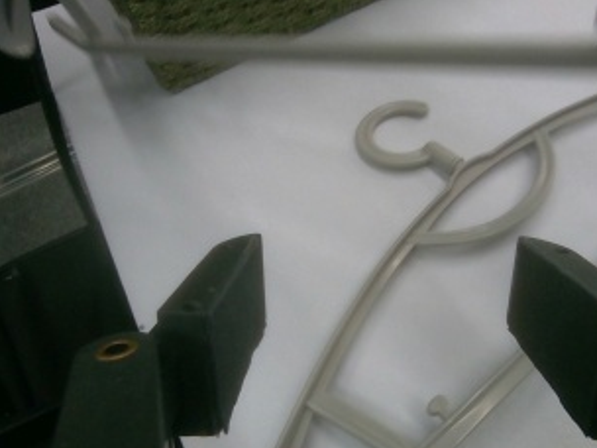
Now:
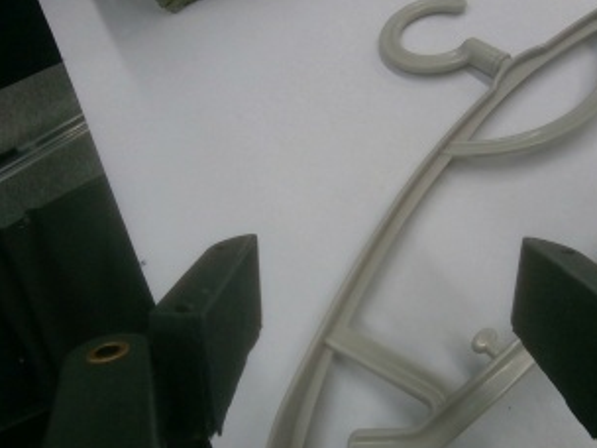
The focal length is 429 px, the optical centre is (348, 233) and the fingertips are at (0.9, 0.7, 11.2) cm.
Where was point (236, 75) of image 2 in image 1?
[230, 156]
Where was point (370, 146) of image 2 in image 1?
[346, 230]
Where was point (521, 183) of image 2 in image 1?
[471, 269]
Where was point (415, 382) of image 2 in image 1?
[381, 440]
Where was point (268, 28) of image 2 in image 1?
[258, 115]
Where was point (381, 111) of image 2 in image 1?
[356, 198]
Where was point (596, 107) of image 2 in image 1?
[531, 206]
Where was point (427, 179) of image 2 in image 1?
[394, 263]
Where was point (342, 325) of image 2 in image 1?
[321, 389]
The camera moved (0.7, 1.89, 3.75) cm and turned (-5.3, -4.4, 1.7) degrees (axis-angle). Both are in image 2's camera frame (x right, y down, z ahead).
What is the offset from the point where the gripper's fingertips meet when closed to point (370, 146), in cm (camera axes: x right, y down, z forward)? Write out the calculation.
Same point in image 1: (346, 230)
Lens distortion: small
With the camera's turn undone = (346, 230) rotated by (5.3, 4.4, -1.7) degrees = (378, 190)
Parallax in y = 190 - 146 = 44 px
Pixels from centre = 190 - 233 = -43 px
Depth = (focal length * move down - pixels from centre * move ahead) / parallax = (429 * 1.89 - (-43) * 3.75) / 44 = (810.81 - (-161.25)) / 44 = 972.06 / 44 = 22.1 cm
Right of the camera = (x - centre x) * depth / focal length = (370 - 348) * 22.1 / 429 = 1.1 cm
Down from the camera = (y - centre y) * depth / focal length = (146 - 233) * 22.1 / 429 = -4.5 cm
From the fingertips = (right, down, depth) - fingertips = (1.1, -4.5, 22.1) - (0.9, 0.7, 11.2) = (0.2, -5.2, 10.9) cm
Would the fingertips close on that exact spot? no
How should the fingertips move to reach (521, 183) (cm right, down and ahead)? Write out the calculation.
Same point in image 1: (471, 269)
Lens distortion: small
With the camera's turn undone = (471, 269) rotated by (5.3, 4.4, -1.7) degrees = (508, 225)
Parallax in y = 225 - 183 = 42 px
Pixels from centre = 225 - 233 = -8 px
Depth = (focal length * move down - pixels from centre * move ahead) / parallax = (429 * 1.89 - (-8) * 3.75) / 42 = (810.81 - (-30)) / 42 = 840.81 / 42 = 20.0 cm
Right of the camera = (x - centre x) * depth / focal length = (521 - 348) * 20.0 / 429 = 8.1 cm
Down from the camera = (y - centre y) * depth / focal length = (183 - 233) * 20.0 / 429 = -2.3 cm
From the fingertips = (right, down, depth) - fingertips = (8.1, -2.3, 20.0) - (0.9, 0.7, 11.2) = (7.2, -3.0, 8.8) cm
Would the fingertips close on that exact spot? no
